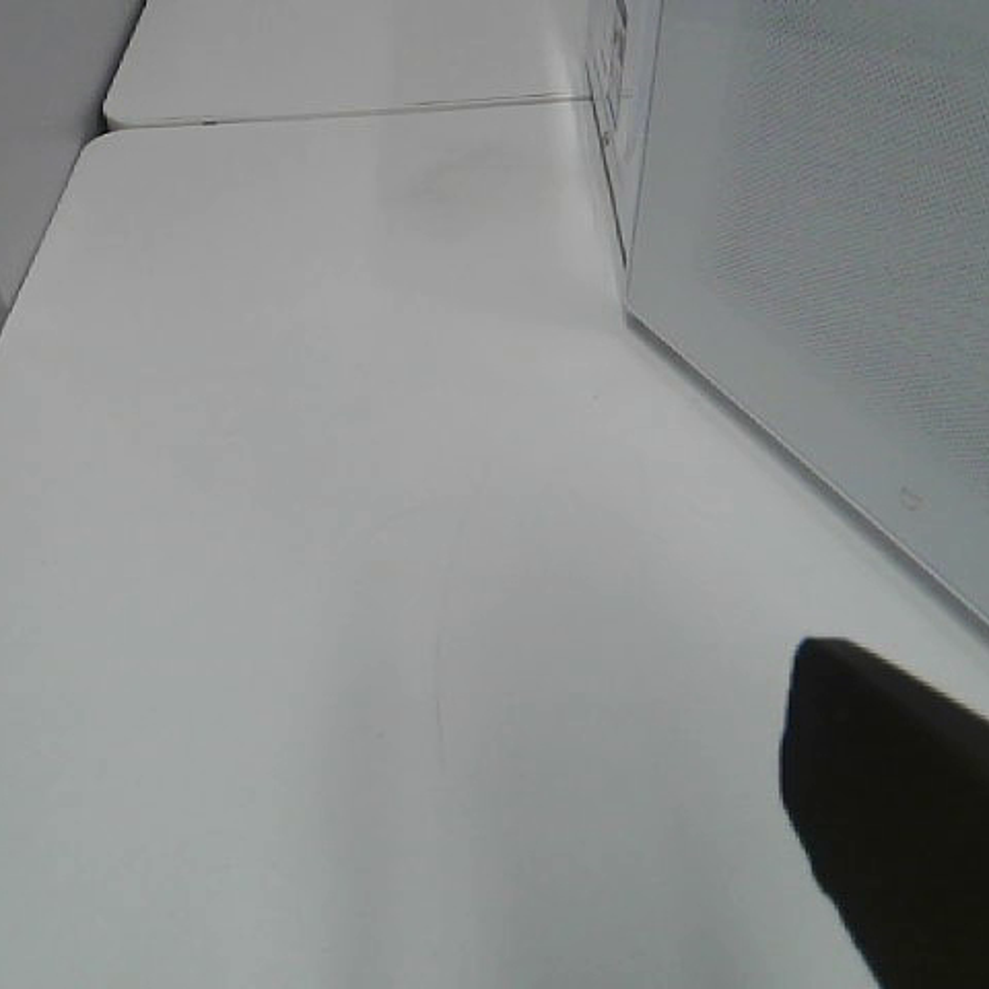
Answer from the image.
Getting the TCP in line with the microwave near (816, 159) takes 168 mm to the right and 39 mm up.
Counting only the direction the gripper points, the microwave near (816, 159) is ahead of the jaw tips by 283 mm.
